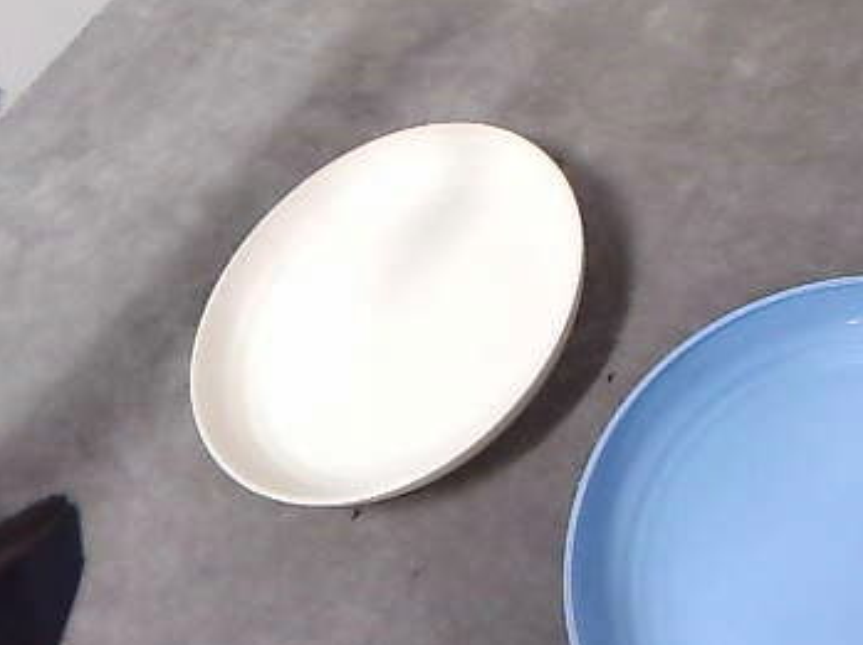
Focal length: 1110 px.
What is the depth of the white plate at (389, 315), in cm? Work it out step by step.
True size ≈ 19.7 cm
Edges: (230, 475), (548, 157)
Size in the image = √((548 - 230)² + (475 - 157)²) = 450 px
Depth = focal length · true size / size in the image = 1110 · 19.7 / 450 = 48.6 cm
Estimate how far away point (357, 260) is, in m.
0.55
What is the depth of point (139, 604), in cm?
49.0
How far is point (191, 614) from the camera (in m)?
0.47
